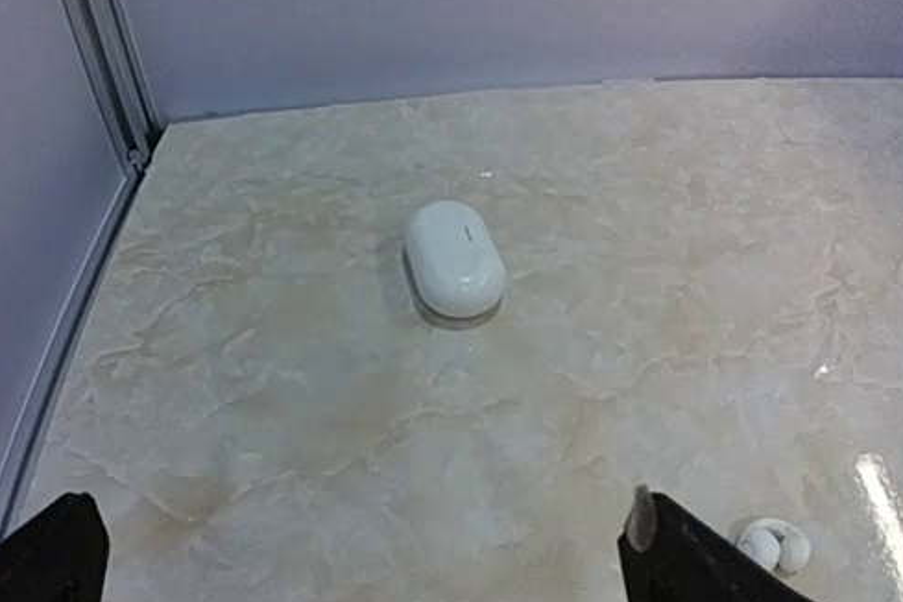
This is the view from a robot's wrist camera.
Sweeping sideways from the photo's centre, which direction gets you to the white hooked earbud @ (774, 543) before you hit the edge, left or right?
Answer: Right.
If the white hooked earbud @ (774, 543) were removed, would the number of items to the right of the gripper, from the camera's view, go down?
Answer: Yes.
